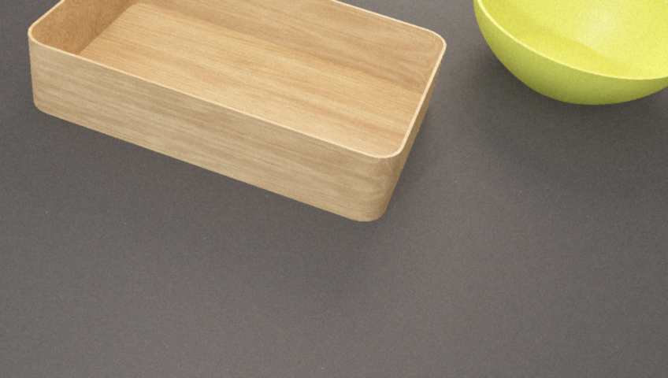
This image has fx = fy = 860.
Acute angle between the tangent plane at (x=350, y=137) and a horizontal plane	0°
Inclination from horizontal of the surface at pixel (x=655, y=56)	48°
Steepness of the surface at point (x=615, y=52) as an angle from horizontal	38°
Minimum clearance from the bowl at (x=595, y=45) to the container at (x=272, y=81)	6.7 cm
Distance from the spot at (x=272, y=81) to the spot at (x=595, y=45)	40.7 cm
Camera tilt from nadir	48°
